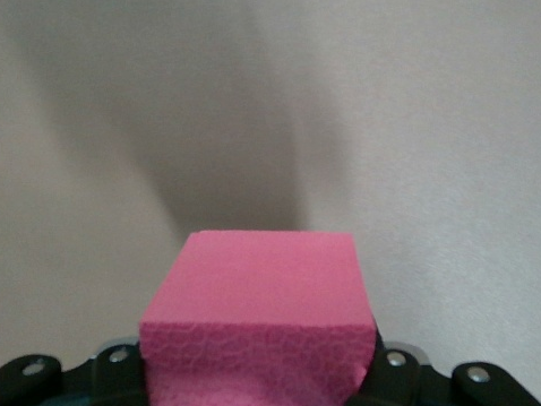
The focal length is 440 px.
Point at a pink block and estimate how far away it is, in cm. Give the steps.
Pixel: (259, 329)
Opposite edges: (140, 331), (375, 331)
Apparent size = 375 - 140 = 235 px
Physical size ≈ 6.1 cm
Depth = focal length × physical size / apparent size = 440 × 6.1 / 235 = 11.4 cm
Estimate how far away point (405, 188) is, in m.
0.219
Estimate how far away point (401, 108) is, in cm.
21.3
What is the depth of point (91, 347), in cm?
24.8
